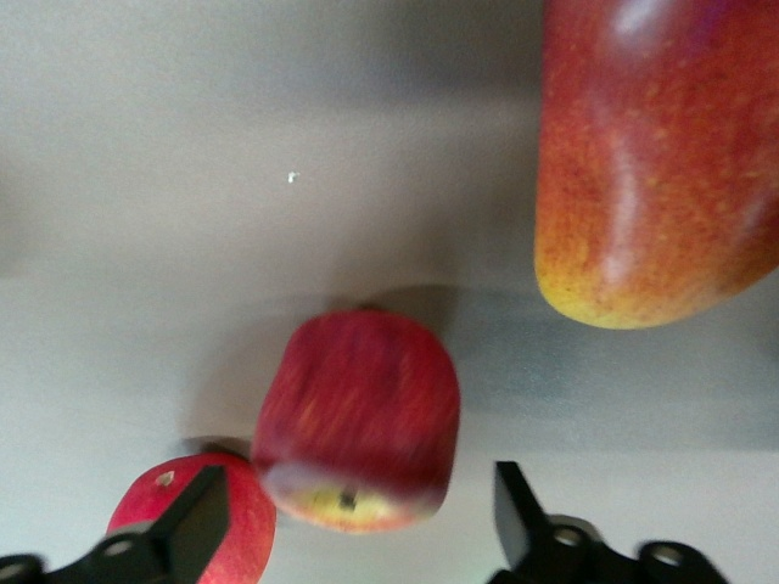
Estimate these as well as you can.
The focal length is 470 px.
If this image loads line by line from the top down, which of the mango at 657,157 or the red pomegranate at 250,535 appears on screen first? the mango
If a radar at the camera scanned the scene, which of the red pomegranate at 250,535 or the mango at 657,157 would give the shorter echo delay? the mango
In a nearest-first ordering of the red-yellow apple at 359,421 and the red pomegranate at 250,535 by distance from the camera, would placing the red pomegranate at 250,535 second be correct or wrong? correct
First claim: the red-yellow apple at 359,421 is nearer the camera than the mango at 657,157. Second claim: the mango at 657,157 is nearer the camera than the red-yellow apple at 359,421. Which is true, the first claim or the second claim? the second claim
Suppose the red pomegranate at 250,535 moved straight down the image without any sideways drift. Would it end up in the left half of the frame? yes
Working rightmost-first in the camera view, which should be grasped before the other, the red pomegranate at 250,535 or the mango at 657,157? the mango
